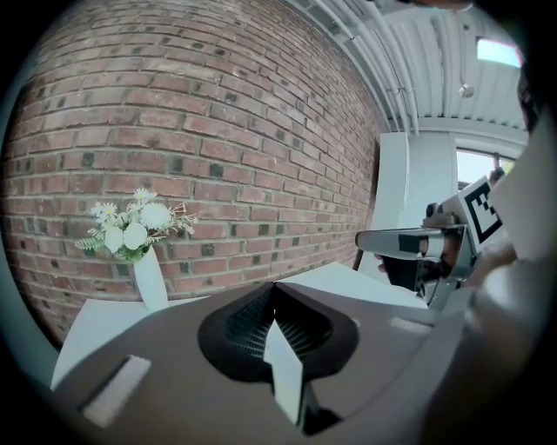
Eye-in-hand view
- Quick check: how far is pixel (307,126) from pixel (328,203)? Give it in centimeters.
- approx. 39.6 cm
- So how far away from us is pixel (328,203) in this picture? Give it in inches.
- approx. 26.6 in
